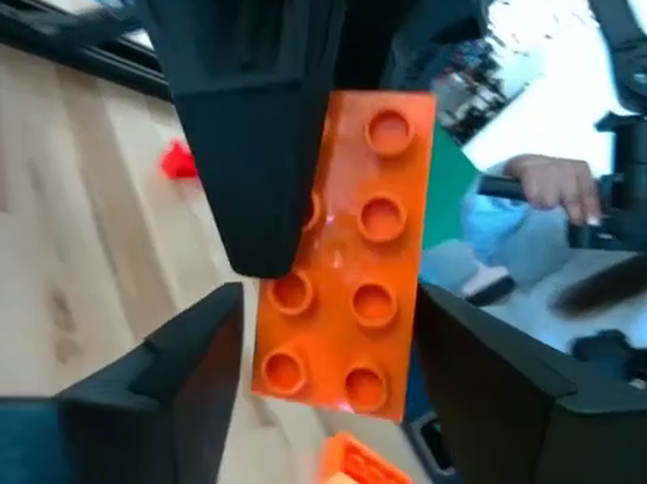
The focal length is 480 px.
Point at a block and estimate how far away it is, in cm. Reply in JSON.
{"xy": [350, 263], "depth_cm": 9.4}
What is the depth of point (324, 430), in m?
0.345
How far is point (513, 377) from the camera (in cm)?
6.9
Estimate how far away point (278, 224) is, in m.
0.088
